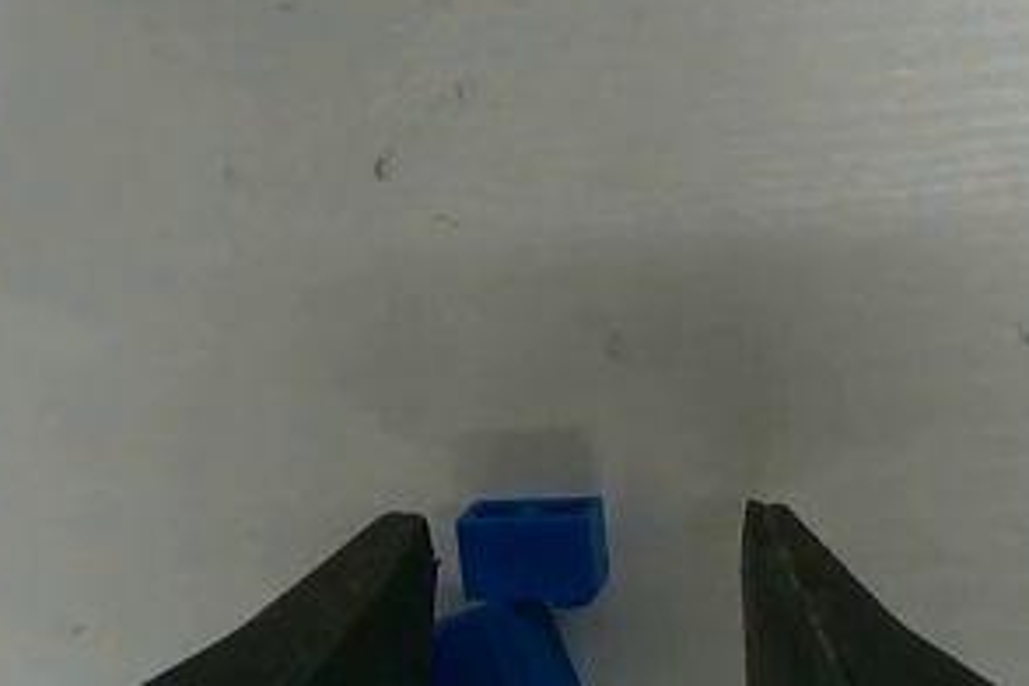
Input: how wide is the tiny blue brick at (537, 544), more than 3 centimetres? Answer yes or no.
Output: No.
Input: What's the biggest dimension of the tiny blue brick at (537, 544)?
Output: Roughly 1.7 centimetres.
